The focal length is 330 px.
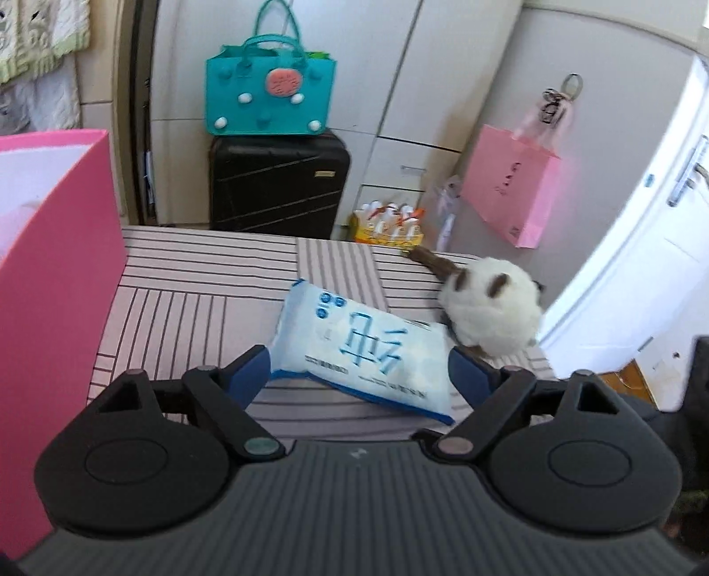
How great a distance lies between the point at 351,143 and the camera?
956 millimetres

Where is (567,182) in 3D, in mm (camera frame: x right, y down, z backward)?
(511, -222, -663)

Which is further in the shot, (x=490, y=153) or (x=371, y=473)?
(x=490, y=153)

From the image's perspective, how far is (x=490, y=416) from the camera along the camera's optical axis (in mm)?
71

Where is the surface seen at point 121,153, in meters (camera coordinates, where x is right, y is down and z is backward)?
(-0.784, -0.403, -0.842)

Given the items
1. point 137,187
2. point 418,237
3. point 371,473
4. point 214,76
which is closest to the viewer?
point 371,473

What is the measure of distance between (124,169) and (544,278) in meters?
1.34

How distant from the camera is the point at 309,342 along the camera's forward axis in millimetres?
187

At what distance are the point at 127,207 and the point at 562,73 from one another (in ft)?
4.76

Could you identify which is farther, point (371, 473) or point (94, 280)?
point (94, 280)

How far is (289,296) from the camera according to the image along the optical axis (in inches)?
8.54

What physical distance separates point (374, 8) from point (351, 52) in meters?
0.15

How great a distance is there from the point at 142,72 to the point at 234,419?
43.72 inches

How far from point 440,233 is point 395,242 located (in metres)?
0.16

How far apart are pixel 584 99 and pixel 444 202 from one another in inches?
23.33

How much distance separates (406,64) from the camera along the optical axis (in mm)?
802

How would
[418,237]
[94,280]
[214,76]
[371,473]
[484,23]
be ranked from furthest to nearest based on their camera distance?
[418,237], [484,23], [214,76], [94,280], [371,473]

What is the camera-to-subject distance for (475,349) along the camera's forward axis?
239 millimetres

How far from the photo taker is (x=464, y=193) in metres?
0.95

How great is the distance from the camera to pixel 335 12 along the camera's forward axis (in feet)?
2.12

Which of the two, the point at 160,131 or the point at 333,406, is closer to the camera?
the point at 333,406

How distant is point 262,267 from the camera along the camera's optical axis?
248mm

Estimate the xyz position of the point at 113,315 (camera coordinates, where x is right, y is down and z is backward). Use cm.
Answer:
(-16.3, 2.8, -17.7)
